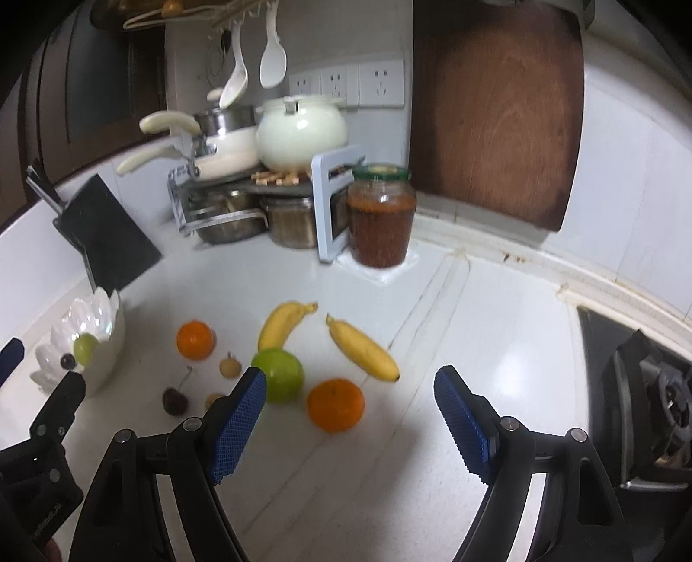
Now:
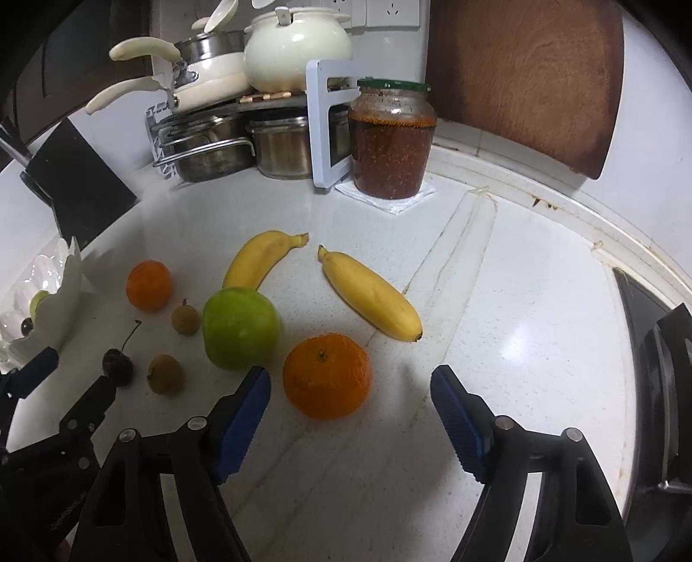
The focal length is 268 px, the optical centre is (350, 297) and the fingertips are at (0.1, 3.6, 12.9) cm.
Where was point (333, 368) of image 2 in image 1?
[340, 398]
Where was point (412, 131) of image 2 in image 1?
[396, 215]
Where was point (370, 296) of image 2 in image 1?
[363, 352]
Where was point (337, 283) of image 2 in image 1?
[340, 343]
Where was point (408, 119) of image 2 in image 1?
[393, 205]
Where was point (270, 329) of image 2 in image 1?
[297, 377]
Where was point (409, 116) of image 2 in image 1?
[394, 202]
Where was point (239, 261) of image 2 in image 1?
[269, 327]
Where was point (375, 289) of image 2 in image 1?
[367, 347]
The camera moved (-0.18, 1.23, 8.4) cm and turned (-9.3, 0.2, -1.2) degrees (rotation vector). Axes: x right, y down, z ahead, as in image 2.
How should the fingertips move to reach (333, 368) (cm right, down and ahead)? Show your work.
Same point in image 1: (340, 398)
Lens distortion: too large to triangulate
Depth by eye ≈ 12.5 cm
Right of the camera = (x − centre x) × depth / focal length = (333 − 350) × 12.5 / 268 = -0.8 cm
Down from the camera = (y − centre y) × depth / focal length = (368 − 297) × 12.5 / 268 = 3.3 cm
Offset = (right, down, depth) − fingertips = (-0.8, 3.3, 12.5) − (0.1, 3.6, 12.9) = (-0.9, -0.3, -0.4) cm
Is that point where the fingertips would close? yes
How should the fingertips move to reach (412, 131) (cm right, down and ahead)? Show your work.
Same point in image 1: (396, 215)
Lens distortion: too large to triangulate
Depth by eye ≈ 23.7 cm
Right of the camera ≈ 6.6 cm
Down from the camera ≈ -17.5 cm
Offset = (right, down, depth) − fingertips = (6.6, -17.5, 23.7) − (0.1, 3.6, 12.9) = (6.5, -21.1, 10.8) cm
Is that point where the fingertips would close? no
